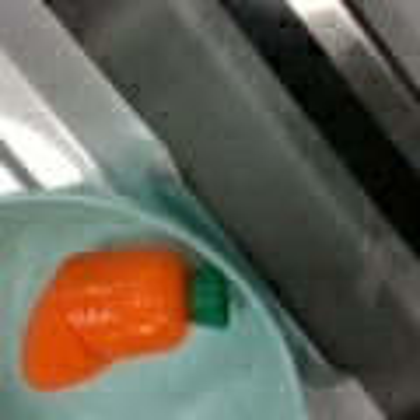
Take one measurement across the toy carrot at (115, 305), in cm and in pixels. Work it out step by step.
Physical span ≈ 3.3 cm
Endpoints: (96, 255), (135, 356)
Span in the image = √((135 − 96)² + (356 − 255)²) = 108 px
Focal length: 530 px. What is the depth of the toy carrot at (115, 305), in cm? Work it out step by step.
Distance from the camera = focal length × physical span / span in the image = 530 × 3.3 / 108 = 16.2 cm
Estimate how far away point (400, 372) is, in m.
0.185
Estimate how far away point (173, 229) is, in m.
0.129
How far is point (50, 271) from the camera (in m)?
0.188
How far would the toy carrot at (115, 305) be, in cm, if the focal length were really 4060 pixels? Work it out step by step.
Distance from the camera = focal length × physical span / span in the image = 4060 × 3.3 / 108 = 124.1 cm
